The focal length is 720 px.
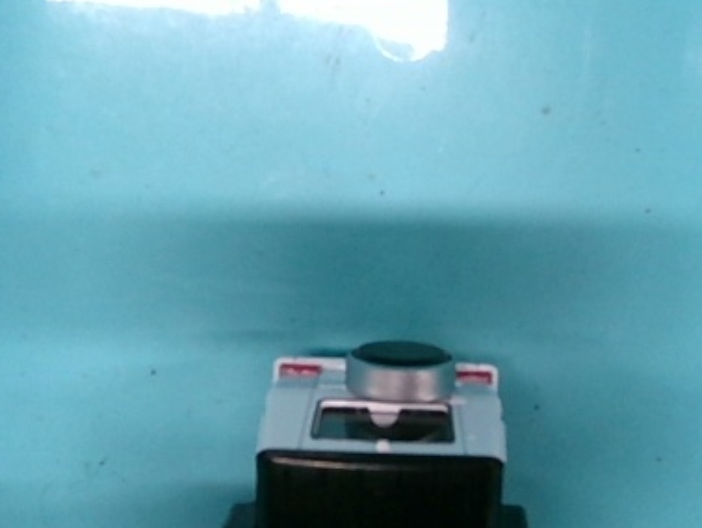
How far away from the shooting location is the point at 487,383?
15.5cm

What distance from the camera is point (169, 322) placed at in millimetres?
178

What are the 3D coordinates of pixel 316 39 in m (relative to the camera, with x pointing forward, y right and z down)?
(0.167, -0.007, -0.051)

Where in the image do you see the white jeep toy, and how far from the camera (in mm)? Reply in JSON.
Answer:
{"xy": [381, 428], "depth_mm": 135}

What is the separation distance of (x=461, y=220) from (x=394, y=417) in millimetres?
57

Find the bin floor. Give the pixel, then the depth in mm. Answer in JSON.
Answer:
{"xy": [389, 155], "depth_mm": 172}

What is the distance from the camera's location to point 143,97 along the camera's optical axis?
0.169 meters

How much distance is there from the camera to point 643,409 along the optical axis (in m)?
0.184

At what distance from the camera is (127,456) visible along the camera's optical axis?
183mm

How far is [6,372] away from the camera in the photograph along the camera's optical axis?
17.9cm

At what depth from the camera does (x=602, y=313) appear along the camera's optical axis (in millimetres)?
179

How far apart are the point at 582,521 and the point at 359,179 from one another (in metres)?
0.110

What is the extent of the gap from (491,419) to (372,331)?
0.050 m

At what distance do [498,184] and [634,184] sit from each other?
1.37 inches

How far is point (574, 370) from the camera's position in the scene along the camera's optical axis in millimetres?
182

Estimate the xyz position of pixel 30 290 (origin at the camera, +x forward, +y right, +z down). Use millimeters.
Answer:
(176, -74, 6)
